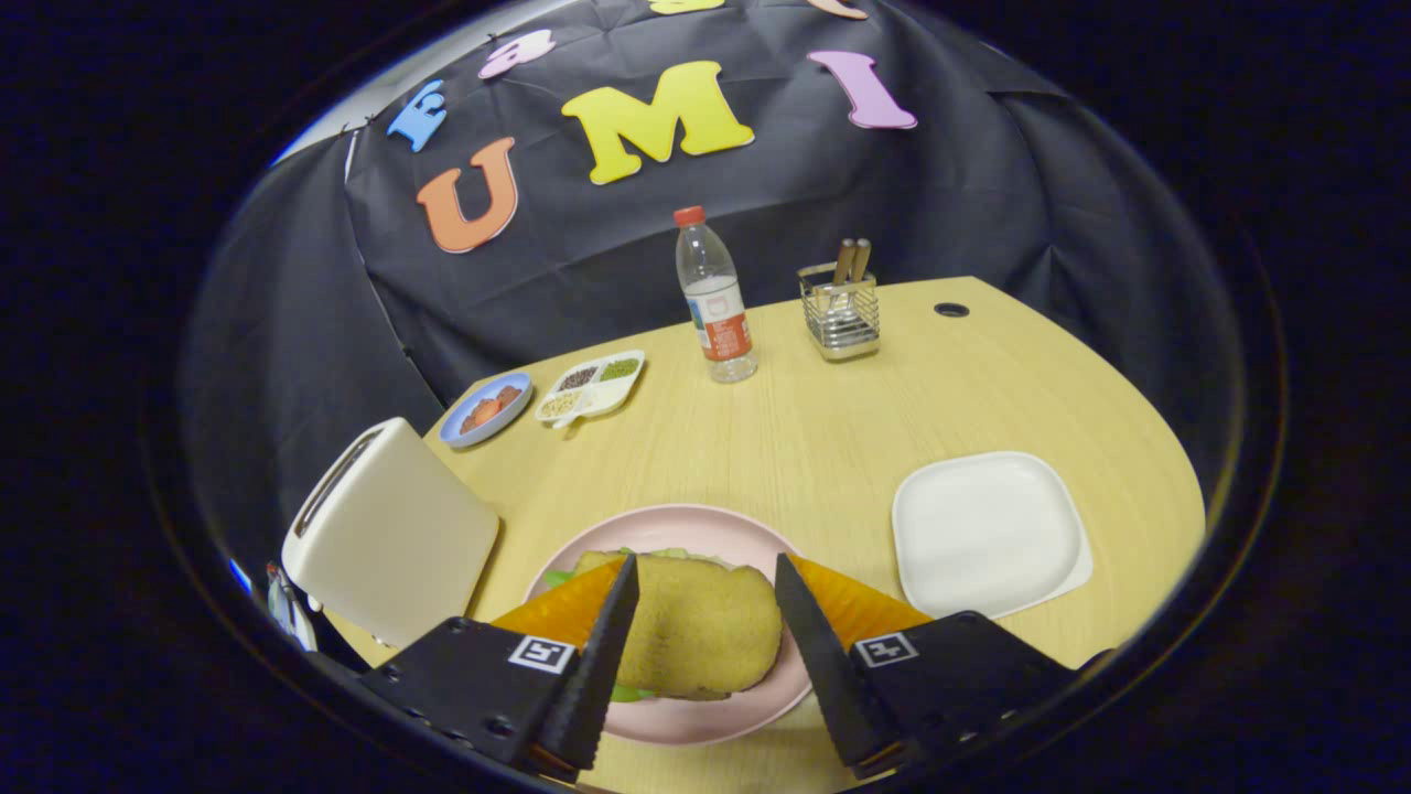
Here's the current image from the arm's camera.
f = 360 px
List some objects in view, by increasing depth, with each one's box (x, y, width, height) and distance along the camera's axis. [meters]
1. clear plastic bottle: [675, 206, 82, 177], 0.355 m
2. metal wire basket: [797, 262, 83, 99], 0.384 m
3. white divided plate: [536, 350, 109, 77], 0.466 m

